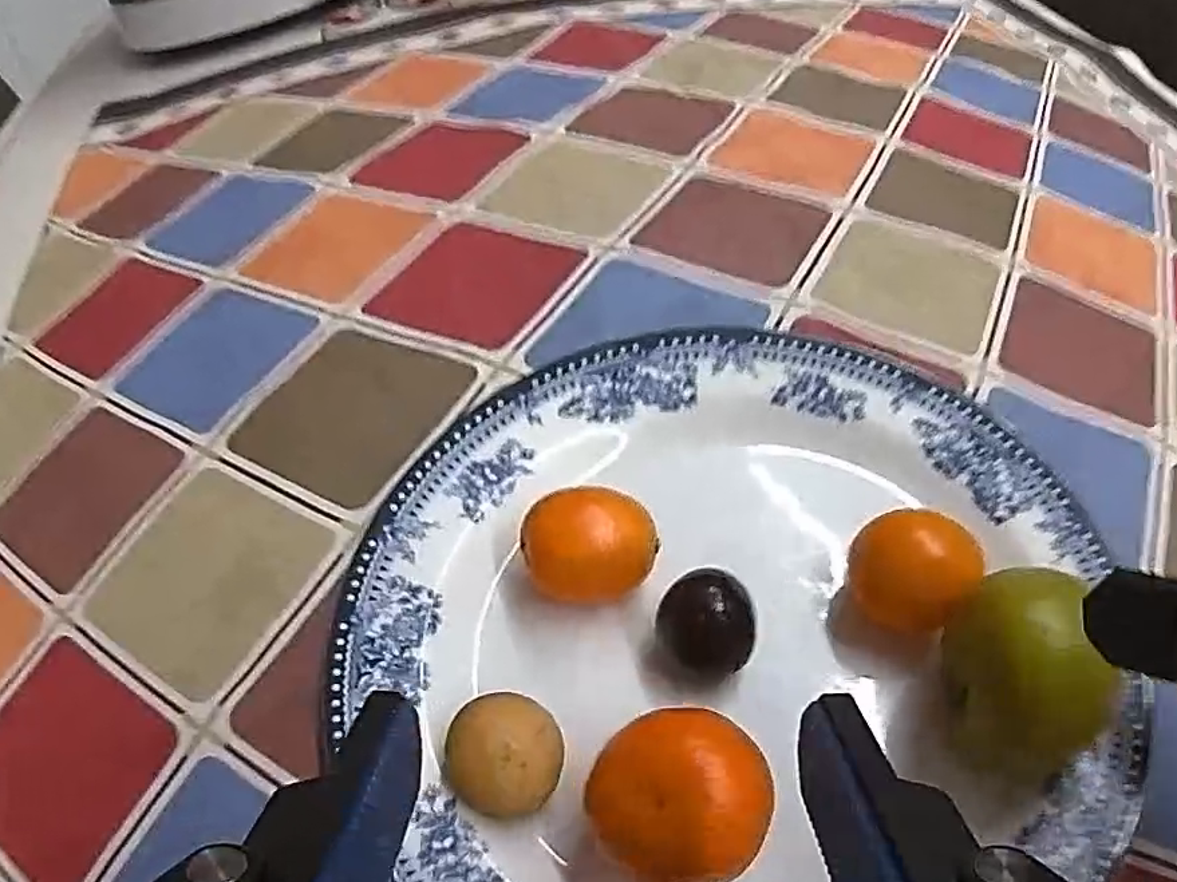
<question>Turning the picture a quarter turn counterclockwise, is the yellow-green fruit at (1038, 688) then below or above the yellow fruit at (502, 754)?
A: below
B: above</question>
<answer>B: above</answer>
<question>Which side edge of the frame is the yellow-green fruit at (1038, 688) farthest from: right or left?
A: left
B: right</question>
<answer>A: left</answer>
